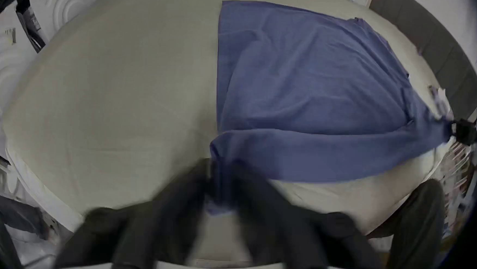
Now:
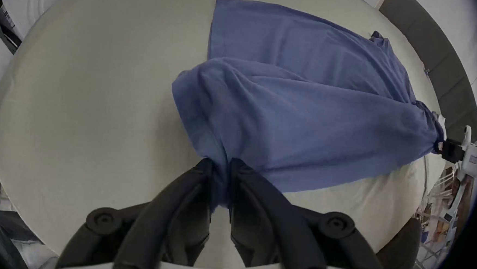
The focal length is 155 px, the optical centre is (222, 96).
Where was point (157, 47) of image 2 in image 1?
[184, 29]
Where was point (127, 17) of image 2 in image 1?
[157, 15]
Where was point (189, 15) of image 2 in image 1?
[205, 13]
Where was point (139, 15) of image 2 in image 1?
[166, 14]
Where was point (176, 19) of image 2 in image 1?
[196, 15]
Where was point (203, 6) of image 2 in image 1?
[213, 8]
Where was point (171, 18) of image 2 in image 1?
[191, 15]
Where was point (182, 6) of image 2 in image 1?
[198, 8]
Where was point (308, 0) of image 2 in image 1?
[295, 1]
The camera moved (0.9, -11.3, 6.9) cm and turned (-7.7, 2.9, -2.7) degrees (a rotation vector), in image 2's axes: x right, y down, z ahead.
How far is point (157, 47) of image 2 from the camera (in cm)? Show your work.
In image 1: (184, 29)
Lens distortion: too large to triangulate
Estimated depth ~ 21.4 cm
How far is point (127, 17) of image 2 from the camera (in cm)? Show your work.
In image 1: (157, 15)
Lens distortion: too large to triangulate
Estimated depth ~ 25.2 cm
